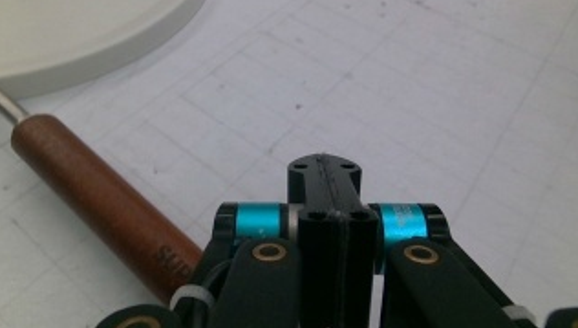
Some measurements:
The z-distance from the camera to the handle at <103, 193> is 11.9 cm.
Of pixel <310, 90> and pixel <108, 169>, the shallower in depth is pixel <108, 169>.
Along the camera's viewing axis, pixel <220, 164> is 15.3 cm out.
The camera is separated from pixel <275, 81> by 18.1 cm.
In the comparison between pixel <267, 96> and pixel <368, 222>, the closer to the camera is pixel <368, 222>.
Relative to the camera, pixel <361, 57> sits at a depth of 19.5 cm.
